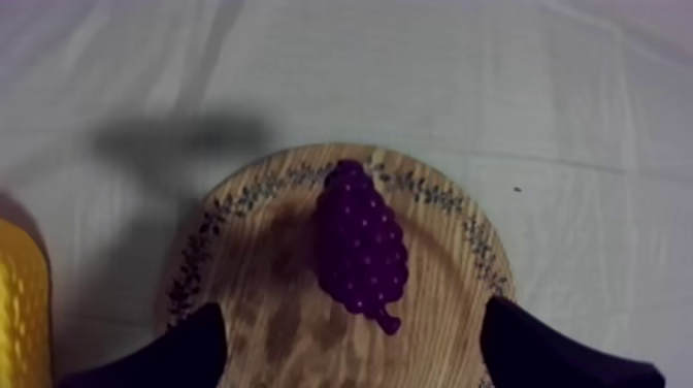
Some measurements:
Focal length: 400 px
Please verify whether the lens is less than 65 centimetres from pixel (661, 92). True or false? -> True.
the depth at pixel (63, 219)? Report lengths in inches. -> About 12 inches.
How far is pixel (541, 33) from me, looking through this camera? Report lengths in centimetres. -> About 39 centimetres.
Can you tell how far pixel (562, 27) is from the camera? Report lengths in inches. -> About 16 inches.
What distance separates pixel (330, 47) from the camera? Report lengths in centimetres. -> About 37 centimetres.
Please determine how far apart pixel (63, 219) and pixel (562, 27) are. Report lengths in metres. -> About 0.58 metres.
